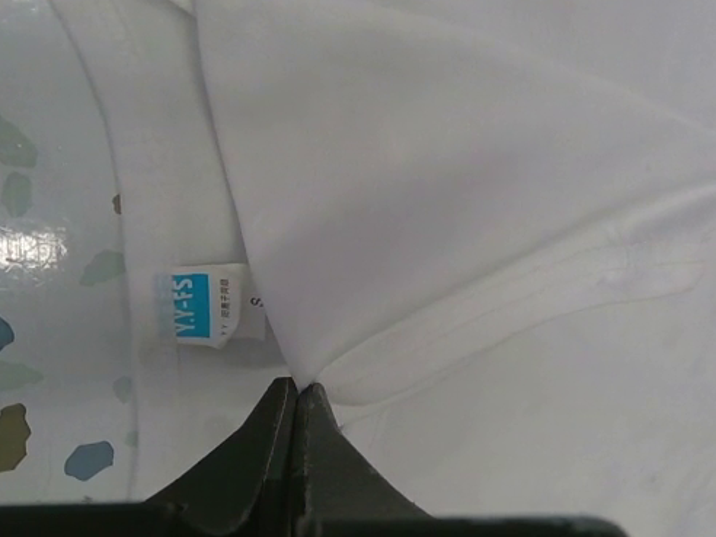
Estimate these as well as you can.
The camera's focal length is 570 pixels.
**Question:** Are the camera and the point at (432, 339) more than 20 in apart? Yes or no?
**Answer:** no

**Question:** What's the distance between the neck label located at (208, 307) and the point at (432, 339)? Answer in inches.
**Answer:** 2.9

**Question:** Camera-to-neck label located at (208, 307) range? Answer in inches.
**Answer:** 6.4

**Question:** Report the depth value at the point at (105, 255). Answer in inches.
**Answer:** 5.9

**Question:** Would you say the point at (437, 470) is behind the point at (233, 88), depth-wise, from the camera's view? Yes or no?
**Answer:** yes

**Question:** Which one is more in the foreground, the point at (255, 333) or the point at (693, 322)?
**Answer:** point at (255, 333)

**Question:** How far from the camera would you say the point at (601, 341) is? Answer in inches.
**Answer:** 8.7

